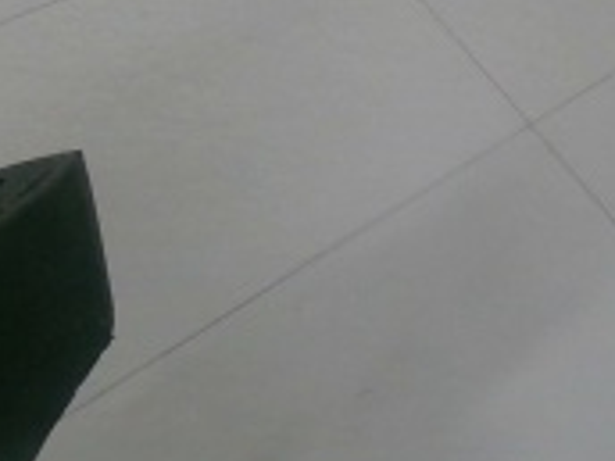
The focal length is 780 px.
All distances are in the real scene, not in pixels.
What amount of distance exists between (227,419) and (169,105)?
7.7 cm

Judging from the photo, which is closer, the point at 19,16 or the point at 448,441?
the point at 448,441

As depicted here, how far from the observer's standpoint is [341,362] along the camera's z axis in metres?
0.169

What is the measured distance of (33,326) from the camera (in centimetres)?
7.8

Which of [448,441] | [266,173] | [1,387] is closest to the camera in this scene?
[1,387]

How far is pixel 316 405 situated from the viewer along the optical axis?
0.165m

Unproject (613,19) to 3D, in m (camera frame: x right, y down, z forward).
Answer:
(0.088, -0.061, 0.213)

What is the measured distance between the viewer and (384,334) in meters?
0.172

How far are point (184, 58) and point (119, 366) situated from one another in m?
0.078

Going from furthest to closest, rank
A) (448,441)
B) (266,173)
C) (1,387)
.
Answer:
(266,173)
(448,441)
(1,387)

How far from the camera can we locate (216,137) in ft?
0.627

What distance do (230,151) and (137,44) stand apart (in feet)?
0.124

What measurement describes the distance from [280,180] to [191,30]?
48mm

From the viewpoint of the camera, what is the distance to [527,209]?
0.612 feet

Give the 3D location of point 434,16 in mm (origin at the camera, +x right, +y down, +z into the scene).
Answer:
(35, -59, 210)

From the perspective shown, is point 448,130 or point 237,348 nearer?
point 237,348

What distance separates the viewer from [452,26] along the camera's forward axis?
0.209m

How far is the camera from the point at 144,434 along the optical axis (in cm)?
16.1

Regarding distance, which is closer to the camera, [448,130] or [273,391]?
[273,391]

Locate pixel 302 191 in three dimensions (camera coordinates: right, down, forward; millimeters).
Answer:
(-1, -9, 186)

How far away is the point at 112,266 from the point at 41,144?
0.115 feet

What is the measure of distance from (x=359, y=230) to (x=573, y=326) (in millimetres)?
55

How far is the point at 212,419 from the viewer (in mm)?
163
